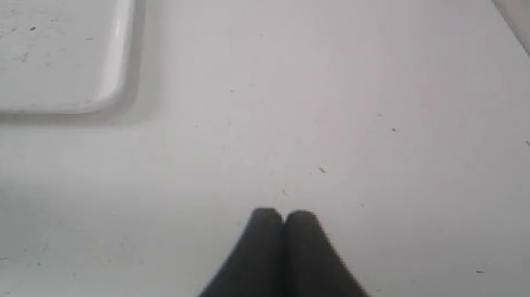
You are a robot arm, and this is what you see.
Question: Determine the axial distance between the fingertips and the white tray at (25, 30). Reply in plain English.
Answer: Ignoring sideways offset, the white tray at (25, 30) is ahead of the fingertips along the approach axis by 0.366 meters.

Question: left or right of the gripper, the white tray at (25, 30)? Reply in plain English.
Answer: To center on the white tray at (25, 30), the arm must translate left.

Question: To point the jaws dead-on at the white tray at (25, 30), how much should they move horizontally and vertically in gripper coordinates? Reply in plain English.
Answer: The in-plane displacement from the gripper axis to the white tray at (25, 30) amounts to 0.211 meters left and 0.036 meters down.

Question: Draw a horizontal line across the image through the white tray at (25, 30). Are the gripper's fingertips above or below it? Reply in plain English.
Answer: The gripper's fingertips appear below the white tray at (25, 30) in the image.

